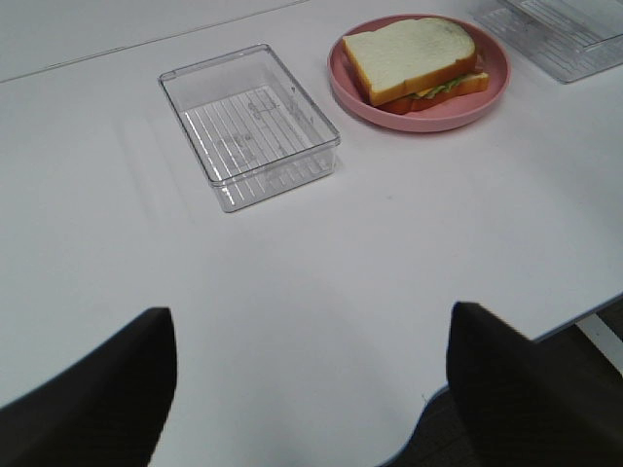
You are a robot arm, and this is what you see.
* **3D dist point (606, 59) to point (422, 271):** 37.9 centimetres.
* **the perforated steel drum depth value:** Perforated steel drum not found.
* **farther from camera (point (265, 422) vs point (99, 31)):** Point (99, 31).
* **the sandwich depth estimate:** 53.9 centimetres.
